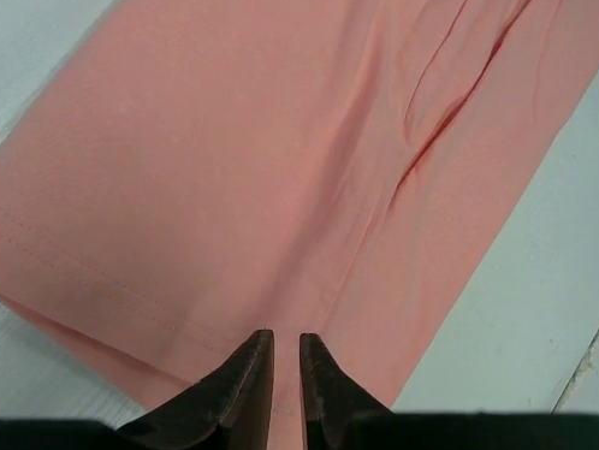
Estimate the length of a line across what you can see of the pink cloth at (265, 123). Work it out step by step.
True size ≈ 22.9 cm
Edge pixels: (108, 16), (475, 267)
Size in the image = √((475 - 108)² + (267 - 16)²) = 445 px
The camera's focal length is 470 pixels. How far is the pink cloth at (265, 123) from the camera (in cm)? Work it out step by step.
Depth = focal length × true size / size in the image = 470 × 22.9 / 445 = 24.2 cm
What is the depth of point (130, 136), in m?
0.19
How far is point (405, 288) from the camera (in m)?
0.26
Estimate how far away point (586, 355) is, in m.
0.36
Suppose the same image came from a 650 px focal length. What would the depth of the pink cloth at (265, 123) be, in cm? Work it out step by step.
Depth = focal length × true size / size in the image = 650 × 22.9 / 445 = 33.4 cm
